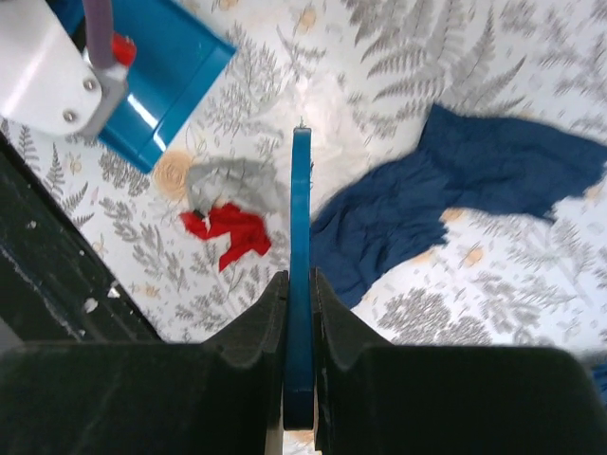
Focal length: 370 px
The Euclidean distance from the dark blue paper @ (455, 180) to the red scrap @ (229, 228) measures 186 millimetres.
The distance from the camera to the red scrap @ (229, 228) comes out to 317 millimetres.
Along the camera's viewing axis, the dark blue paper @ (455, 180) is 286 millimetres out.
Measured point to point, the point at (51, 313) and the point at (417, 42) are 406 millimetres apart.
Of the point at (51, 313) and the point at (351, 36), the one farther from the camera is the point at (51, 313).
From the lens, the point at (139, 108) is about 300 millimetres away.
The 3D distance between the point at (139, 108) and the point at (358, 81) comes to 176 millimetres.
